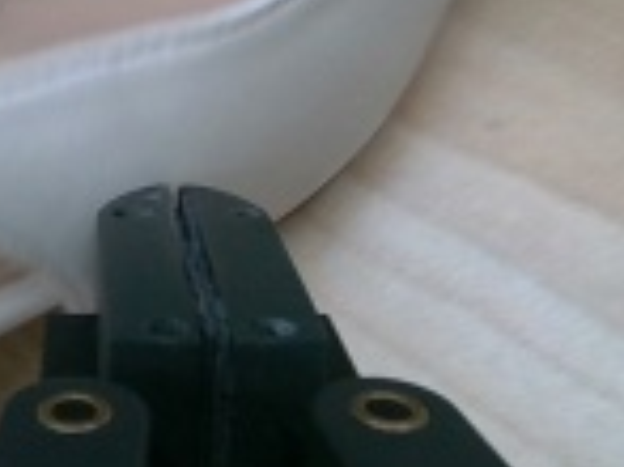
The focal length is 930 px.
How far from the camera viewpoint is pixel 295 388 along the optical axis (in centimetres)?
7.8

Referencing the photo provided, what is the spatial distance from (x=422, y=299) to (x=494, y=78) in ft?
0.119

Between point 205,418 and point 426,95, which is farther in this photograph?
point 426,95

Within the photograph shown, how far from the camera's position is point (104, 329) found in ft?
0.259

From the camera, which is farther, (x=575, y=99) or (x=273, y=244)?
(x=575, y=99)

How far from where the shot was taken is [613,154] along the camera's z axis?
14.5cm

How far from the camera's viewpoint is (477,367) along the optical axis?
0.137 meters

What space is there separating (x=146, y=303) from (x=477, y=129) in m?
0.080

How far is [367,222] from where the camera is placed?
14.4 cm

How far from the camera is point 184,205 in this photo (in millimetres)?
101

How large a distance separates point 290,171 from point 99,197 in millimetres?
33

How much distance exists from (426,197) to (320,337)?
0.225 ft

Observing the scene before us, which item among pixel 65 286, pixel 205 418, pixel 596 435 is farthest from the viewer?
pixel 596 435

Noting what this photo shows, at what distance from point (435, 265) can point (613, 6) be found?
48mm

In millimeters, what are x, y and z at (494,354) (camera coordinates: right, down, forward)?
(24, 17, 138)

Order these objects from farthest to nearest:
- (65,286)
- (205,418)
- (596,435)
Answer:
(596,435) > (65,286) > (205,418)

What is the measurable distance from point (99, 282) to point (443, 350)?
6.6cm

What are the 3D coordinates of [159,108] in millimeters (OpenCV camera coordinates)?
(-18, -15, 108)

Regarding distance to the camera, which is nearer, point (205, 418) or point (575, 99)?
point (205, 418)

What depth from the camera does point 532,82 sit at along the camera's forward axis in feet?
0.489

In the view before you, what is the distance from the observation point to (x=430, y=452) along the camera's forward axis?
7.1 centimetres

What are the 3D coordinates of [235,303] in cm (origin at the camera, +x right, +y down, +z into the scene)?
(-0.7, 0.6, 8.2)

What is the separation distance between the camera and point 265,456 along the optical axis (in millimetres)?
78
